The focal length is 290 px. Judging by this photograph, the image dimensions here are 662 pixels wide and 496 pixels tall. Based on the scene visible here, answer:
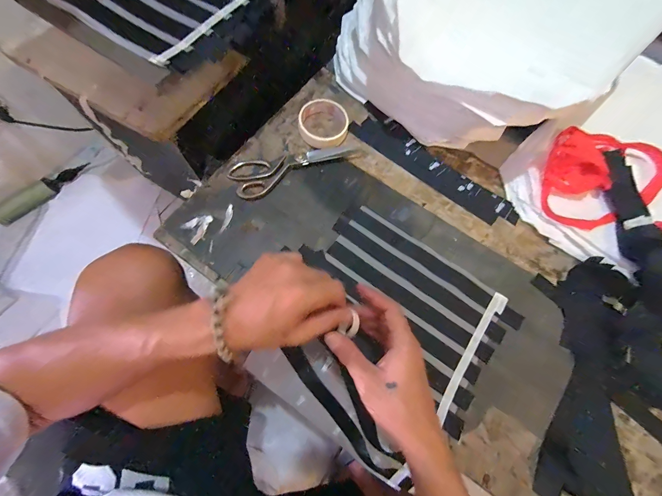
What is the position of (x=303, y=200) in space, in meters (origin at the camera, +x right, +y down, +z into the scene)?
(-0.046, -0.079, 0.478)

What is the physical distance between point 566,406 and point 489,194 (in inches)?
13.16

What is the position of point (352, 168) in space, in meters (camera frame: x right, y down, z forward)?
(0.038, -0.140, 0.503)

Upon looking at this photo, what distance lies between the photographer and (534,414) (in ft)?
1.253

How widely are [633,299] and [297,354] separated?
50.5 cm

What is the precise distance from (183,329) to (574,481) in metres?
0.493

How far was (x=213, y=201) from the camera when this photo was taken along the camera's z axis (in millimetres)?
461

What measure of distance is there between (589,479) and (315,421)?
1.714 feet

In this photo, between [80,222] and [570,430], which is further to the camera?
[80,222]

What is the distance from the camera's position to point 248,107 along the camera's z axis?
0.572 metres

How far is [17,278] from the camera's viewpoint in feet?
2.566

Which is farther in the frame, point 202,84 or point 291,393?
point 291,393

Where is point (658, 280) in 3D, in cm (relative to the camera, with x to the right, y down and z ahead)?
(49.1, 4.8, 42.8)

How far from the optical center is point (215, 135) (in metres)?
0.563

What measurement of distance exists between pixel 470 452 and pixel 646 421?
0.246 meters

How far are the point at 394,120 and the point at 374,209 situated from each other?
196mm

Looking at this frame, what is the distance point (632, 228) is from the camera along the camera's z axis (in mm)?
451

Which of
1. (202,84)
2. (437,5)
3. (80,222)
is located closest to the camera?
(437,5)

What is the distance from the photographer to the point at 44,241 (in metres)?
0.832

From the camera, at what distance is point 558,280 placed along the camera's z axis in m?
0.454

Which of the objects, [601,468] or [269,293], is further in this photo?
[601,468]

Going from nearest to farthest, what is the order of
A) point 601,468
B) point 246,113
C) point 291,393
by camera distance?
point 601,468 < point 246,113 < point 291,393

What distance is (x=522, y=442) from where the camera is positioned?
0.368 meters
